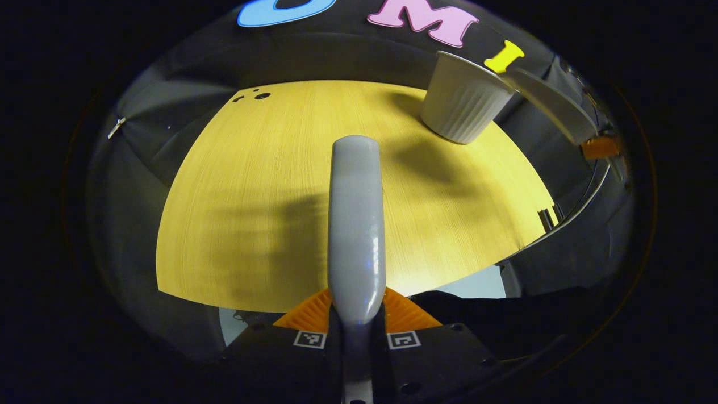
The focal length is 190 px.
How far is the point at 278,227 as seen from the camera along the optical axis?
0.753 feet

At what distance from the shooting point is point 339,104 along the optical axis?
424mm

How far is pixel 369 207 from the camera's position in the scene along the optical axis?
0.120m

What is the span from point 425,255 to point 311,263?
0.157 meters

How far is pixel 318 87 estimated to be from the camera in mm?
492

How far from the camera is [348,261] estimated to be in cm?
10.6

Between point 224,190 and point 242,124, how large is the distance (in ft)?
0.747

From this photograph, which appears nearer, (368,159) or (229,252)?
(368,159)

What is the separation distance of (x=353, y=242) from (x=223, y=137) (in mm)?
425

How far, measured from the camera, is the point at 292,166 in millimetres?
287

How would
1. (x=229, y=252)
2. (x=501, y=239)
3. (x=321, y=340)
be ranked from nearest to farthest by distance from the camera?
1. (x=321, y=340)
2. (x=229, y=252)
3. (x=501, y=239)

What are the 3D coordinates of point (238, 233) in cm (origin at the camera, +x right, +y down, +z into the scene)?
(-17.2, 5.0, 21.4)

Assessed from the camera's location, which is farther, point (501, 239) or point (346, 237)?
point (501, 239)

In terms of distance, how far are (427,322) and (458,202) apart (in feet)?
0.892

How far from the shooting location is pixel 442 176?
1.072ft

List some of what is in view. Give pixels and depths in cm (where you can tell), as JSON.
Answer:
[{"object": "bin", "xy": [464, 105], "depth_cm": 29.6}, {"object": "yellow wooden table", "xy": [251, 196], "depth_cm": 24.8}, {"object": "dustpan", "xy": [549, 105]}, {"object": "grey small broom", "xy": [356, 224], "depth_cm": 11.6}]

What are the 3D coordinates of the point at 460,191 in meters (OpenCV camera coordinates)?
(0.196, -0.023, 0.313)

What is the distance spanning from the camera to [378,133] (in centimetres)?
36.6
